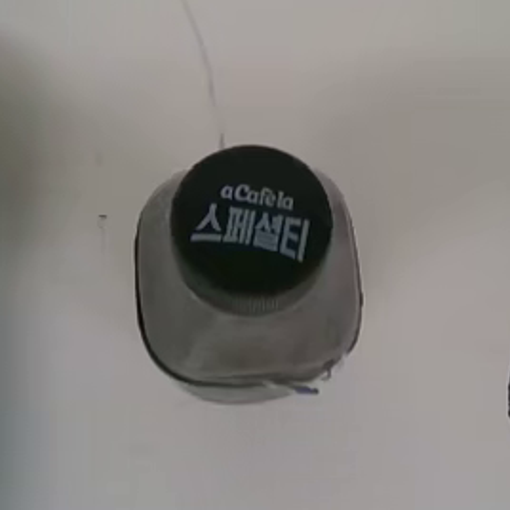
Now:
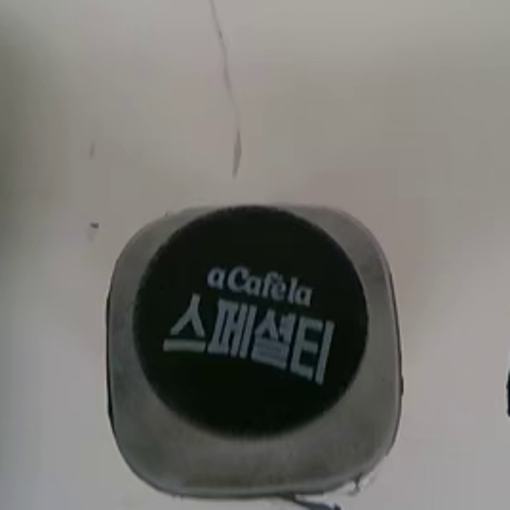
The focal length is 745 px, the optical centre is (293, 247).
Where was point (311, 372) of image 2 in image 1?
[294, 253]
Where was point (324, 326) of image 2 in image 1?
[302, 222]
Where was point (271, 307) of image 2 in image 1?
[265, 211]
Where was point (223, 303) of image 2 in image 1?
[232, 209]
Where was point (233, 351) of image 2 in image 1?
[240, 240]
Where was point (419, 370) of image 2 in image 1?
[381, 331]
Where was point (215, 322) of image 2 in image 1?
[227, 221]
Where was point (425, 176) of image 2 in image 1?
[381, 170]
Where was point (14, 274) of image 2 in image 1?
[33, 259]
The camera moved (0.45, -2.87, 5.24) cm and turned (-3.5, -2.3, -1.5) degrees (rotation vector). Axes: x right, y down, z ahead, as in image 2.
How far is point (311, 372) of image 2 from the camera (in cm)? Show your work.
In image 1: (294, 253)
Lens distortion: small
Corrected for the turn = (294, 253) rotated by (3.5, 2.3, 1.5) degrees = (324, 208)
Disparity in y = 208 − 372 = -164 px
Pixels from centre = 208 − 247 = -39 px
Depth = (focal length × move down − pixels from centre × move ahead) ÷ disparity = (745 × (-2.87) − (-39) × 5.24) ÷ (-164) = (-2138.15 − (-204.36)) ÷ (-164) = -1933.79 ÷ (-164) = 11.8 cm
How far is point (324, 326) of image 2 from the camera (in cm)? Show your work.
In image 1: (302, 222)
Lens distortion: small
Corrected for the turn = (302, 222) rotated by (3.5, 2.3, 1.5) degrees = (333, 177)
Disparity in y = 177 − 326 = -149 px
Pixels from centre = 177 − 247 = -70 px
Depth = (focal length × move down − pixels from centre × move ahead) ÷ disparity = (745 × (-2.87) − (-70) × 5.24) ÷ (-149) = (-2138.15 − (-366.8)) ÷ (-149) = -1771.35 ÷ (-149) = 11.9 cm
